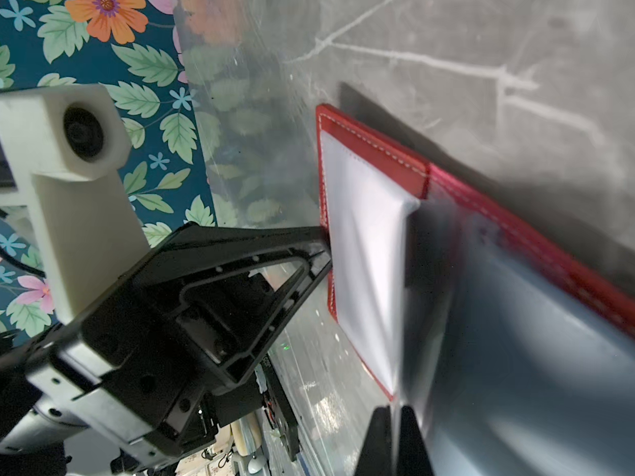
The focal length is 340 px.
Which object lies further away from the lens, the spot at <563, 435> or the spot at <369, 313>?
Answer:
Looks like the spot at <369, 313>.
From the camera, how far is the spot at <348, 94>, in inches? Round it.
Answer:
I'd estimate 5 in.
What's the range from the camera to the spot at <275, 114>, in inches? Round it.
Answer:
Roughly 8 in from the viewpoint.
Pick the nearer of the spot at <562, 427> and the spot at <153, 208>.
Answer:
Pretty sure it's the spot at <562, 427>.
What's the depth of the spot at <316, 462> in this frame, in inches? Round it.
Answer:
14 in from the camera.
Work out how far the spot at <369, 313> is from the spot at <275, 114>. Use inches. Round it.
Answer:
Close to 5 in.
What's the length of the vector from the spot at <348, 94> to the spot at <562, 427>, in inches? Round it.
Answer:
It's about 4 in.
